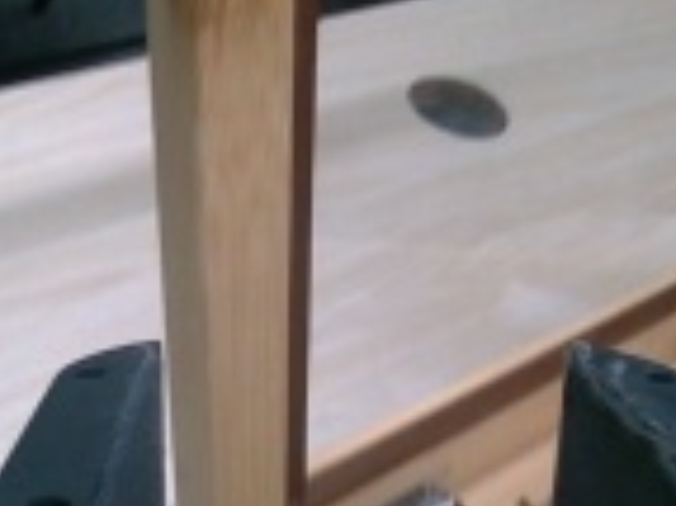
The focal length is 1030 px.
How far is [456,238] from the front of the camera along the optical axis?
0.227m

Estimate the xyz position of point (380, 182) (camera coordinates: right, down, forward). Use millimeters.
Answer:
(8, -13, 202)

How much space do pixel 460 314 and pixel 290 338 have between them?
0.218 feet

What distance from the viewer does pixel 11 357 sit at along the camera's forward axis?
325 mm

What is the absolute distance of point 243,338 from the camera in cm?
17.1

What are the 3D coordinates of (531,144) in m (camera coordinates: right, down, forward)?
(0.043, -0.023, 0.235)

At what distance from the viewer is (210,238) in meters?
0.158

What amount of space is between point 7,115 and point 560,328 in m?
0.257

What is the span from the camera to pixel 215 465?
0.178 meters

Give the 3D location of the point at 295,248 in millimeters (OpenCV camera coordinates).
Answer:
(-7, 0, 171)

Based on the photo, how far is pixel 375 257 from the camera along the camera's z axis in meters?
0.209

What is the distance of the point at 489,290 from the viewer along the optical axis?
0.240m

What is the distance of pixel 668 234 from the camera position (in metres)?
0.286

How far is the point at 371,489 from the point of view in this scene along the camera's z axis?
21.4 cm
